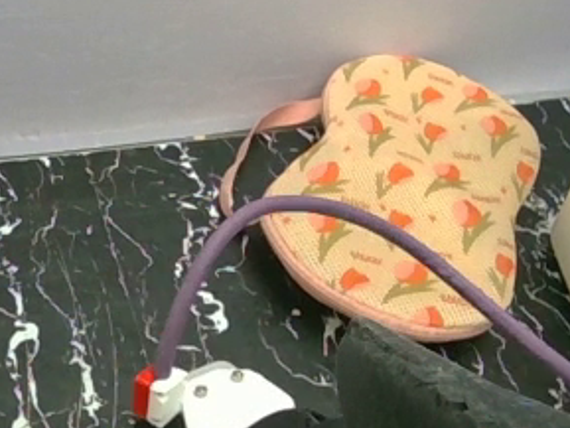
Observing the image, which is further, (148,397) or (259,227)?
(259,227)

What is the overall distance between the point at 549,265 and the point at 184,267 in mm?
277

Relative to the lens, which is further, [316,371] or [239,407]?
[316,371]

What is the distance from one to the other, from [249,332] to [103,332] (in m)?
0.100

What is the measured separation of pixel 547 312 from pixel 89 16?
0.400 m

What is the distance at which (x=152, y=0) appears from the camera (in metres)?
0.661

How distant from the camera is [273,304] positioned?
613mm

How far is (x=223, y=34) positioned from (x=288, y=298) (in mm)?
231

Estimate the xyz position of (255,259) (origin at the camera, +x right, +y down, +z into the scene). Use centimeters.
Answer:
(-2.3, 3.4, 64.2)

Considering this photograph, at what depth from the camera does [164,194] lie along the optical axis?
675mm

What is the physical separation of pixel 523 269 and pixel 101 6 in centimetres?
37.5

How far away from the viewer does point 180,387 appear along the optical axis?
345 mm

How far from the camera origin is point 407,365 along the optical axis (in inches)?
4.86

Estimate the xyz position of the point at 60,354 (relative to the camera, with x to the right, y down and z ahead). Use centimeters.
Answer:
(-14.6, 9.2, 54.3)

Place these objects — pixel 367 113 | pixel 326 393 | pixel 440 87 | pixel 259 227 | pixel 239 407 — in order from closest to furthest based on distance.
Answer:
pixel 239 407 → pixel 326 393 → pixel 259 227 → pixel 367 113 → pixel 440 87

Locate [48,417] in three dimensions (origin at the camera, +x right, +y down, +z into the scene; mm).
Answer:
(-145, 126, 508)

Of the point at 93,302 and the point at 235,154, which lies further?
the point at 235,154

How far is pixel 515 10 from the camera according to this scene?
816 millimetres

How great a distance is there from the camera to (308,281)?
0.586m

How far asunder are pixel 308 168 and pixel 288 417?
41.2 centimetres

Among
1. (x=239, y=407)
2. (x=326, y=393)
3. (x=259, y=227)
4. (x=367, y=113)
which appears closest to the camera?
(x=239, y=407)

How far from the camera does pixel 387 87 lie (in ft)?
2.457

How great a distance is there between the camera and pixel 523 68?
0.870m
